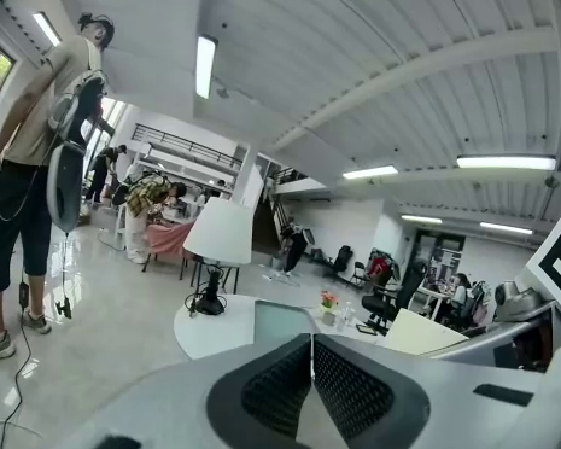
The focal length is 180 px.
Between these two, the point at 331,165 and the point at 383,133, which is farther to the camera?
the point at 331,165

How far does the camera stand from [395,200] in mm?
4535

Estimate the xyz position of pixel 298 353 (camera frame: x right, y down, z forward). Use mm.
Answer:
(8, 69, 84)

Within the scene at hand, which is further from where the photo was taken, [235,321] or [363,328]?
[363,328]

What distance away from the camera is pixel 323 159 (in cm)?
401.6

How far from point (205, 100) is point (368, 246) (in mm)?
4916

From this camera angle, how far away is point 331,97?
7.007 ft

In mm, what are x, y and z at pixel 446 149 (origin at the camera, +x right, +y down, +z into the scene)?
(2337, -1191, 1927)

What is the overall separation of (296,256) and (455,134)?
3.52 metres

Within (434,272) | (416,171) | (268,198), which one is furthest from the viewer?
(268,198)

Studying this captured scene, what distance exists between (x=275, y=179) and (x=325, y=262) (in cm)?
314.1

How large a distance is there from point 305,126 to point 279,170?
3219mm

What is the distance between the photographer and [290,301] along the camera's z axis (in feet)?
8.25

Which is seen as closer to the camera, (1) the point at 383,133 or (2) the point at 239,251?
(2) the point at 239,251

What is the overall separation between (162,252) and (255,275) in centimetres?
165.5

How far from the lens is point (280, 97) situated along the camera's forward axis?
2.48 m

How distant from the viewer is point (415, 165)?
2726 mm

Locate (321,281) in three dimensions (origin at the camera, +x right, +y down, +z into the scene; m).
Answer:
(0.972, 1.384, 4.170)

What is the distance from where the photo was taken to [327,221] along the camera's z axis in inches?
215.96

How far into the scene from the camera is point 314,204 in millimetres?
5905

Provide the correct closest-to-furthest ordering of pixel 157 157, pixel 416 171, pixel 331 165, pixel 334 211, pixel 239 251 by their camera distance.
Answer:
1. pixel 239 251
2. pixel 416 171
3. pixel 157 157
4. pixel 331 165
5. pixel 334 211

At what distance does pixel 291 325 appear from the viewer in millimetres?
581

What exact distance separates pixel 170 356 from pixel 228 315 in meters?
0.88
